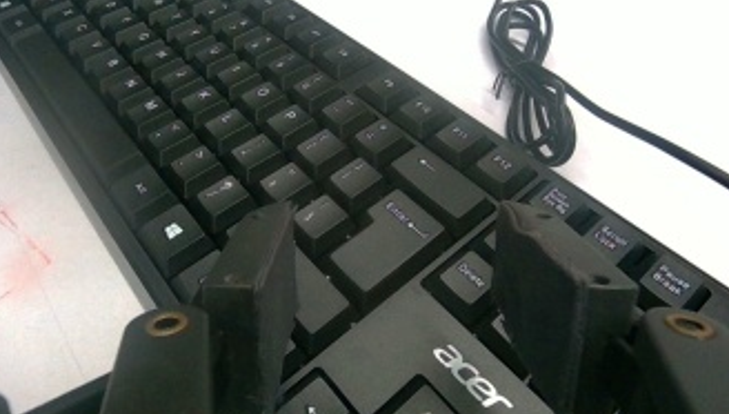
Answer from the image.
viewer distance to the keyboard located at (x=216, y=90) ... 200 mm
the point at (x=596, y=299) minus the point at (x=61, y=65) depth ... -138 mm
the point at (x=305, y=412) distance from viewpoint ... 117 mm
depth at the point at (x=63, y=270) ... 164 mm
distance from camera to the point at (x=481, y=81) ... 231 mm
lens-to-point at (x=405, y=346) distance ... 130 mm
